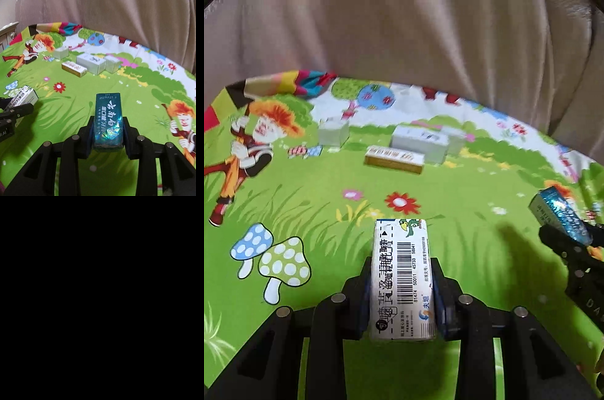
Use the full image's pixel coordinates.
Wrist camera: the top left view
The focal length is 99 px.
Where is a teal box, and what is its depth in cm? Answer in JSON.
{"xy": [108, 120], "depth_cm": 9.4}
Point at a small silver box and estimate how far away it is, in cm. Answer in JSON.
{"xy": [61, 53], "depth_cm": 30.2}
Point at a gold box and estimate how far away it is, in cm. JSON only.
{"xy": [74, 68], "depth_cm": 25.5}
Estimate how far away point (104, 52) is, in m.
0.41
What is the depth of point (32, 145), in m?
0.11
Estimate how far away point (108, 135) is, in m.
0.08
